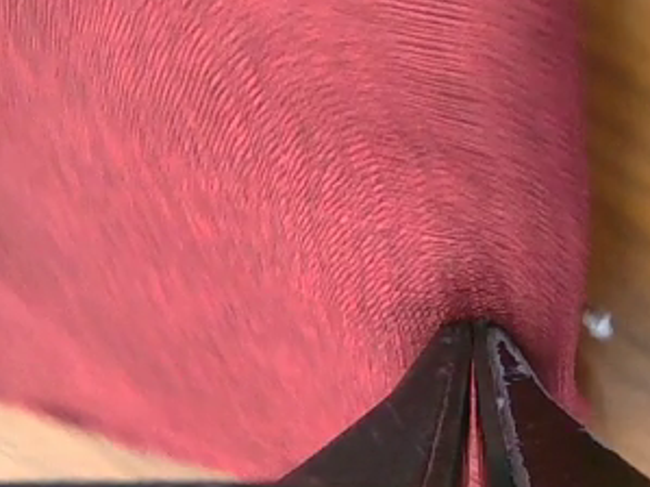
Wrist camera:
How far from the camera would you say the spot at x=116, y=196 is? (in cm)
Approximately 17.7cm.
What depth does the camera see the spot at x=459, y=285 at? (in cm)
That's 13.9cm.
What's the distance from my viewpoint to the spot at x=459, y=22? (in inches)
Roughly 4.4in from the viewpoint.
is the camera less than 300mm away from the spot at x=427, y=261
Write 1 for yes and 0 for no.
1
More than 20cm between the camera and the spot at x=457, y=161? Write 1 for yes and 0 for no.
0
